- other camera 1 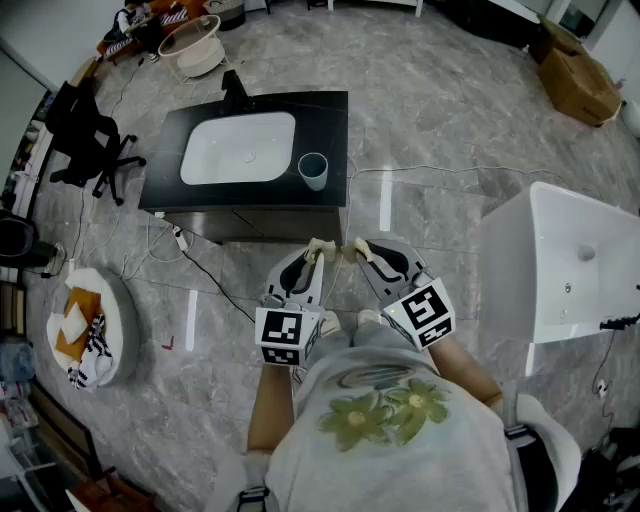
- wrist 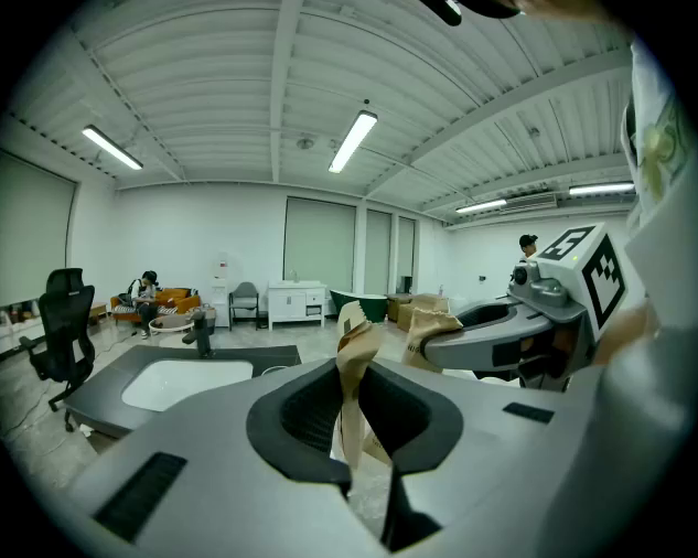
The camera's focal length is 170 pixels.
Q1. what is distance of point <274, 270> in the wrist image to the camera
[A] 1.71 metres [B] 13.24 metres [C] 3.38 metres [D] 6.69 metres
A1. C

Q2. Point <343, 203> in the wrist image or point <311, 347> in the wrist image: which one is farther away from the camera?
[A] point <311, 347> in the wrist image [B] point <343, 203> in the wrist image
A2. B

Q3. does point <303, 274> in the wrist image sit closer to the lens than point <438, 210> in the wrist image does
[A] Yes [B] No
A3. A

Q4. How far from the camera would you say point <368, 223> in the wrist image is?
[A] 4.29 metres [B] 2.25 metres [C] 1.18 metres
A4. A

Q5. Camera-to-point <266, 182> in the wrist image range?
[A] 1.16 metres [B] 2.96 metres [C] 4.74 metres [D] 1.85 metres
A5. B

